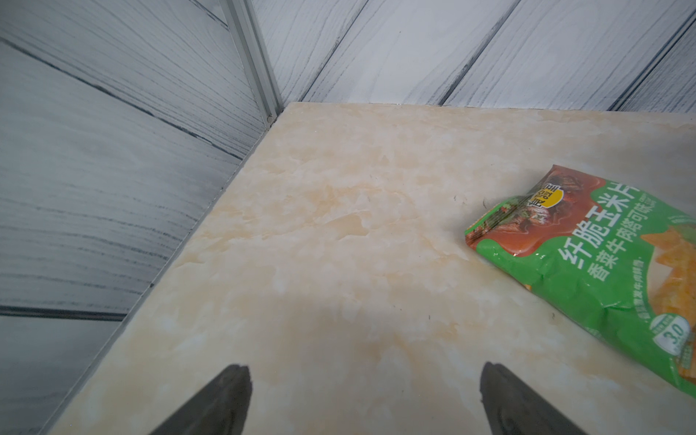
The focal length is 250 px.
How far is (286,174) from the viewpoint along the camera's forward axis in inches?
11.67

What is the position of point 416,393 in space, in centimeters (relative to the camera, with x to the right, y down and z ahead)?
(4.2, 10.1, 14.4)

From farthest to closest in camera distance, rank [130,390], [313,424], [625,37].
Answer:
[625,37] → [130,390] → [313,424]

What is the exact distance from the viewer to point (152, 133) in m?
0.271

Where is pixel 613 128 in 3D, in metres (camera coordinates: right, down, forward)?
(0.325, -0.102, 0.295)

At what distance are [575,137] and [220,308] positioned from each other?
0.416 metres

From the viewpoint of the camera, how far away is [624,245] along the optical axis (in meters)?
0.149

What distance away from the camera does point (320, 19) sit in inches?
13.26

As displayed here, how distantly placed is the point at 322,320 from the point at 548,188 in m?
0.205

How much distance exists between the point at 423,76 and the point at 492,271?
0.272m

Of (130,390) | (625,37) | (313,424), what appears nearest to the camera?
(313,424)

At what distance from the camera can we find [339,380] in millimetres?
153

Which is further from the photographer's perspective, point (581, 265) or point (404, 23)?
point (404, 23)

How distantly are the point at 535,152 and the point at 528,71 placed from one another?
0.352ft

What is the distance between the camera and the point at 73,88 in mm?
215

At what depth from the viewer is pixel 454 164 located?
0.277m

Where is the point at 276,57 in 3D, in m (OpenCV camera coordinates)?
(-0.102, -0.218, 0.377)

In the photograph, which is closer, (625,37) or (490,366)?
(490,366)

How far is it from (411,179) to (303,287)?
0.154 metres

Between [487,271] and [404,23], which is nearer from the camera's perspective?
[487,271]

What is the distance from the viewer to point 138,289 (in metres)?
0.261

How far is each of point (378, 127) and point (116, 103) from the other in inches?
10.86

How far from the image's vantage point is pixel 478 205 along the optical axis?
0.765 ft
